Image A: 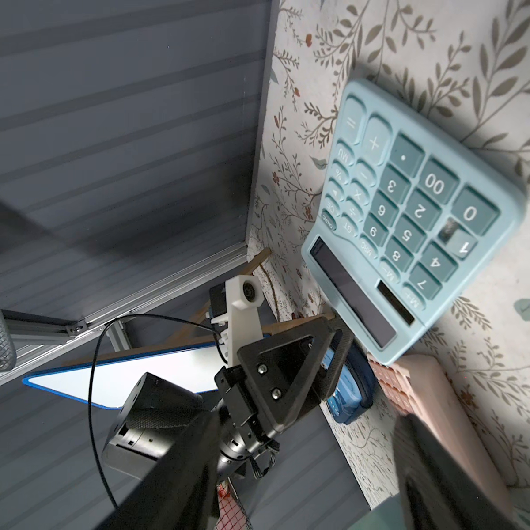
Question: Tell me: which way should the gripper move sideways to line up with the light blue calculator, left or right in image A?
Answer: Right.

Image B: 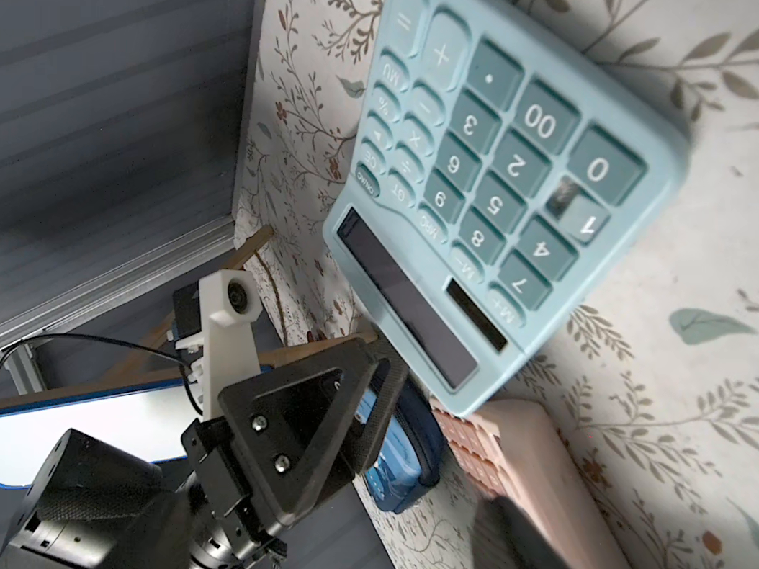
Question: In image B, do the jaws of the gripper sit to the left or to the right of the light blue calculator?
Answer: Left.

